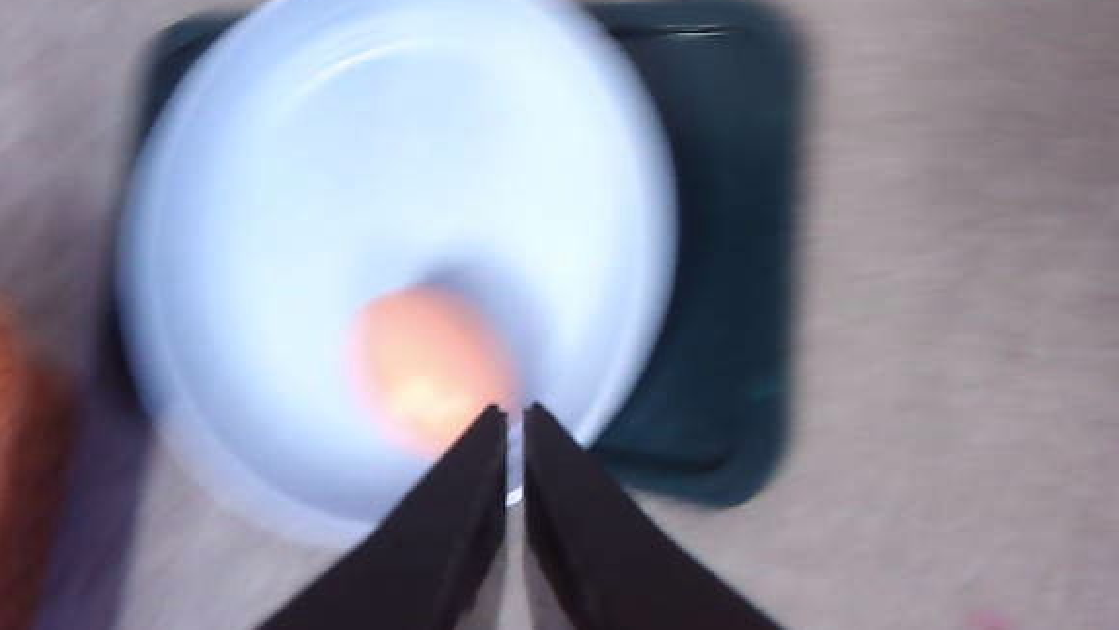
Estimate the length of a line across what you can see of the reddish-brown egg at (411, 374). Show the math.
Actual size: about 4.8 cm
Endpoints: (367, 403), (490, 324)
Apparent size = sqrt((490 - 367)^2 + (403 - 324)^2) = 146 px
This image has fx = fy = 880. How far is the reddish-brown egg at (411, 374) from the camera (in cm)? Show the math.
Depth = focal length * actual size / apparent size = 880 * 4.8 / 146 = 28.9 cm
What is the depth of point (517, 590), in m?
0.29
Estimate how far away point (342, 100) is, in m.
0.33
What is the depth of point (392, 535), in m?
0.09
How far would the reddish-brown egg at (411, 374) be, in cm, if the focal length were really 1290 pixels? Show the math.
Depth = focal length * actual size / apparent size = 1290 * 4.8 / 146 = 42.4 cm
